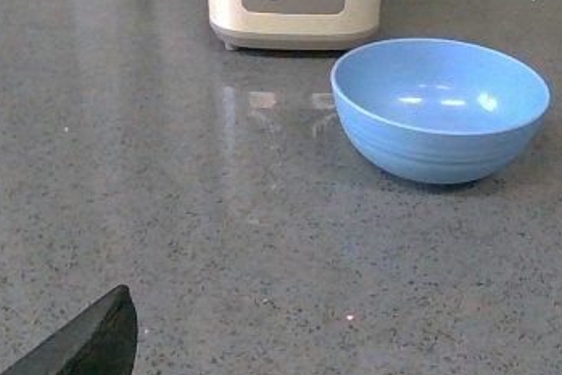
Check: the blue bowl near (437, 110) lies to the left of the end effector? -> No
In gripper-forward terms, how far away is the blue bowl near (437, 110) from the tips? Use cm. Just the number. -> 34.6
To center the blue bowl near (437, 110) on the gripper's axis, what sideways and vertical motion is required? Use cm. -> right by 6.3, down by 12.1
